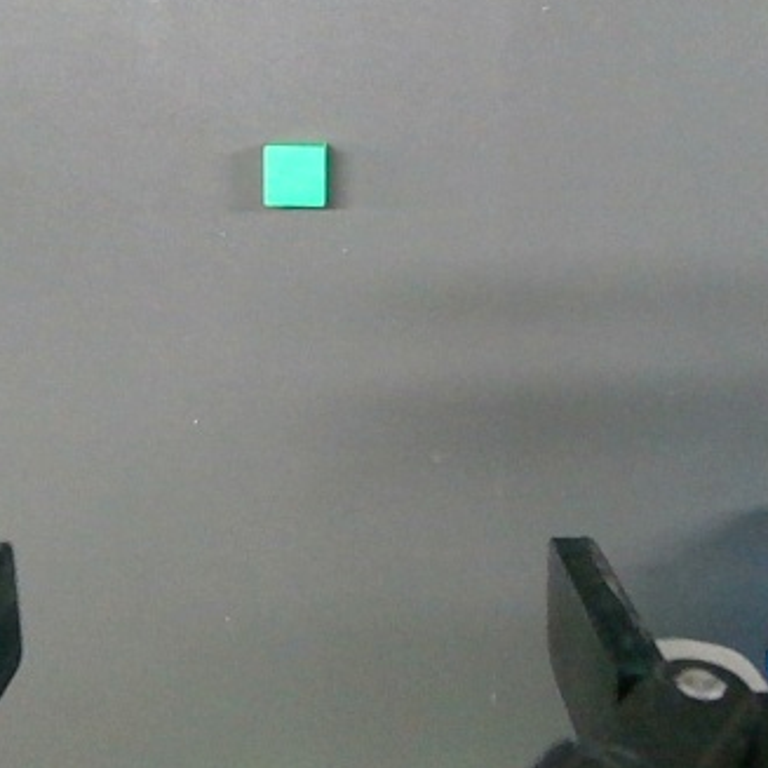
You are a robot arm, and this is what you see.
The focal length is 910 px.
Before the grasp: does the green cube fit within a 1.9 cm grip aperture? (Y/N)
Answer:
N
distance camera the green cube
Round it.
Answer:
55 cm
